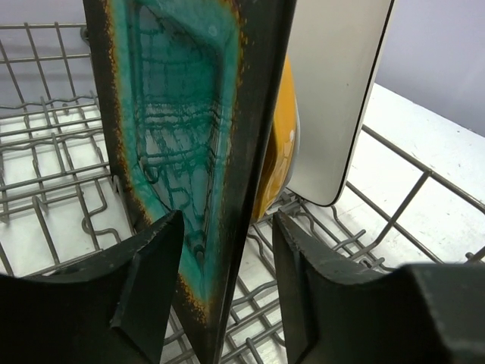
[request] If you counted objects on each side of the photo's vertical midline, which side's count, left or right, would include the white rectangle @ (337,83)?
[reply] Right
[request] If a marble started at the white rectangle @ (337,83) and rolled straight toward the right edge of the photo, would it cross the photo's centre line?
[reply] No
